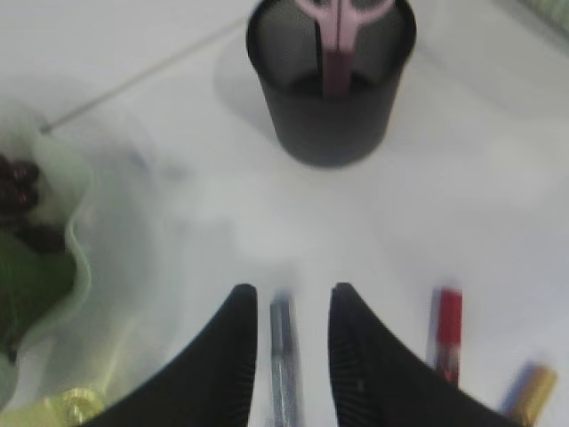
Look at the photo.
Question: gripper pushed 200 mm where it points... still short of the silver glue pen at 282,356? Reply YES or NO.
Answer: NO

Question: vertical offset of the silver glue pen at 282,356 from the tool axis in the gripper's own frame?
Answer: 107 mm down

